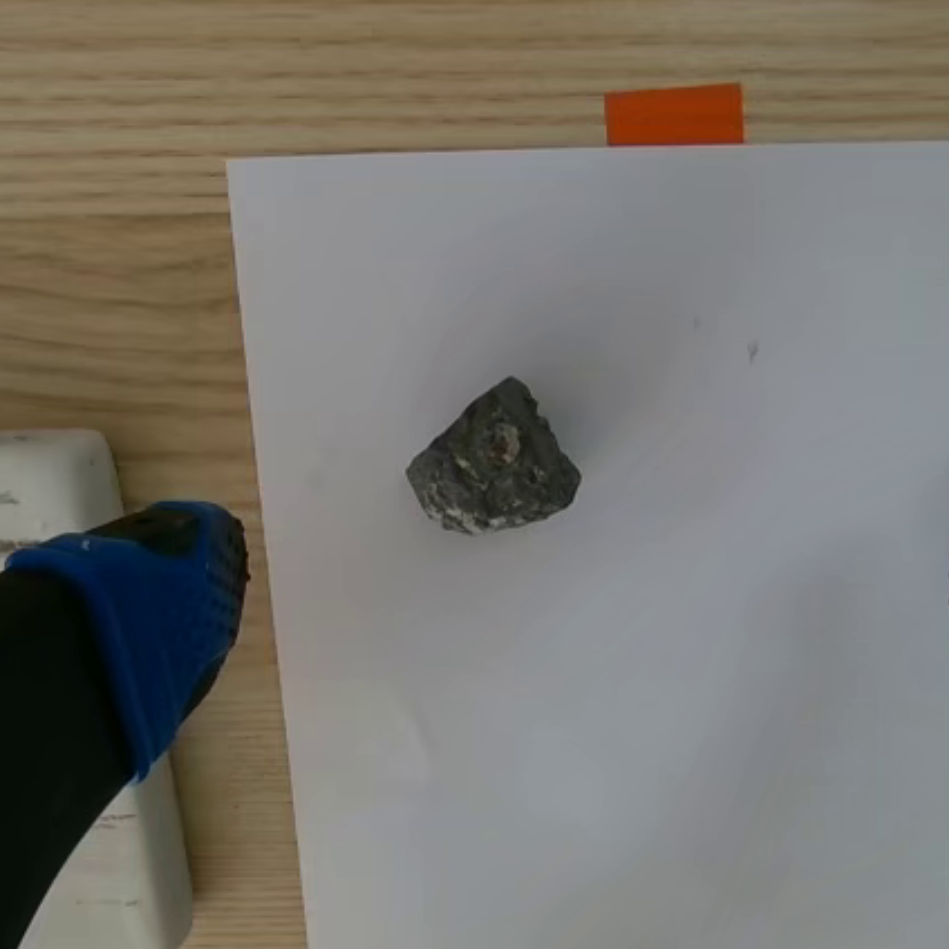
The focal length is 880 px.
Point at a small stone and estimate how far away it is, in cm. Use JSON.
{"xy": [498, 473], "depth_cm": 12.8}
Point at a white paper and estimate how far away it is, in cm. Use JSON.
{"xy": [656, 775], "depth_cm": 16.4}
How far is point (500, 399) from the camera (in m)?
0.130
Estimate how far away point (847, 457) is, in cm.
14.4
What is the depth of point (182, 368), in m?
0.144
